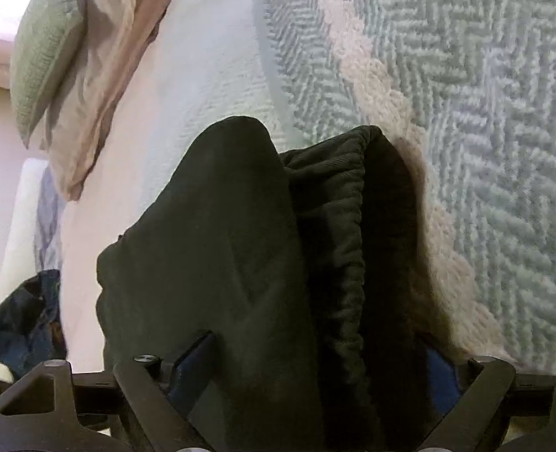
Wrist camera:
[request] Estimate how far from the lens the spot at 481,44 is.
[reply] 11.9 centimeters
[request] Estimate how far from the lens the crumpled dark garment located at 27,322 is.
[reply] 109.1 centimeters
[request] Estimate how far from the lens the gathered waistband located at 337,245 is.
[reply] 11.3 centimeters
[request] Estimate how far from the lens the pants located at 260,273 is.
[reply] 11.3 centimeters
